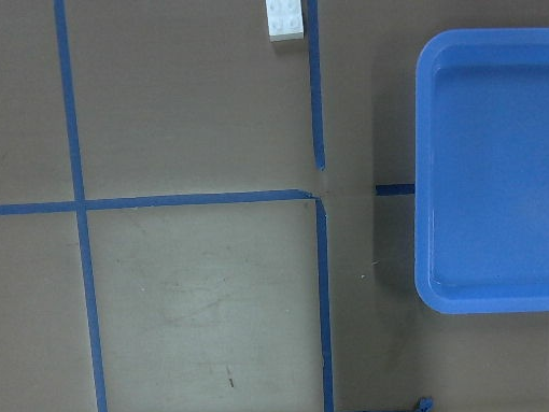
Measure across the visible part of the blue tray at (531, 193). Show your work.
True size: about 26.5 cm
Edges: (531, 29), (531, 310)
Size in pixels = 310 - 29 = 281 px
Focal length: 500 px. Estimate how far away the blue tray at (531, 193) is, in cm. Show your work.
Depth = focal length * true size / size in pixels = 500 * 26.5 / 281 = 47.2 cm
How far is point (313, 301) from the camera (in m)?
0.519
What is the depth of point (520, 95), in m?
0.492
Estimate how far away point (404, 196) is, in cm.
50.5
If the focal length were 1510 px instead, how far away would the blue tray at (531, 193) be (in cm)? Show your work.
Depth = focal length * true size / size in pixels = 1510 * 26.5 / 281 = 142.4 cm
